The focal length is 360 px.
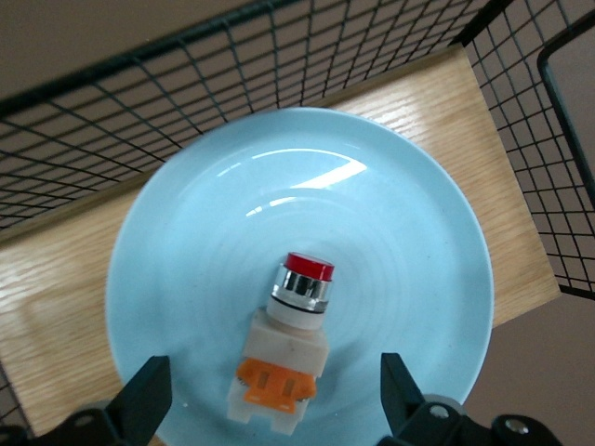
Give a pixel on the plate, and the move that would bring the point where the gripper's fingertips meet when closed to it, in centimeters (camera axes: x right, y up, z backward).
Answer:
(390, 224), offset (6.0, 6.4, -3.5)

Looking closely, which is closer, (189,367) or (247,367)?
(247,367)

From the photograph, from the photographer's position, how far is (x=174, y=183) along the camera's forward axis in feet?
0.586

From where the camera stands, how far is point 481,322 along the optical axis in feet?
0.635

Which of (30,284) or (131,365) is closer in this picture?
(131,365)

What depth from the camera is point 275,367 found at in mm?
171

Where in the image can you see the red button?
[288,339]

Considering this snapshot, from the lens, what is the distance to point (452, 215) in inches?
7.59

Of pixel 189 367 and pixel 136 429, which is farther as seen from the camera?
pixel 189 367

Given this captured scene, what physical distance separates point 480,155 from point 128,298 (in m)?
0.212

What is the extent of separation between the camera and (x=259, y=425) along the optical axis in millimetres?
195

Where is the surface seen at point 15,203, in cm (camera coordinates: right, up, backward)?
(-14.7, 1.2, -18.5)

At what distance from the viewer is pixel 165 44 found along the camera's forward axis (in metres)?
0.107

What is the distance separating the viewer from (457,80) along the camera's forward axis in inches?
8.26

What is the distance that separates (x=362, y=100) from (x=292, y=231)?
8.7cm

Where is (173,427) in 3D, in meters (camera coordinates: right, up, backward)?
(-0.064, -0.101, -0.179)

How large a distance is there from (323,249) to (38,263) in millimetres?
160

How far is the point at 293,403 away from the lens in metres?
0.168

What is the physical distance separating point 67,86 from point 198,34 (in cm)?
4.2
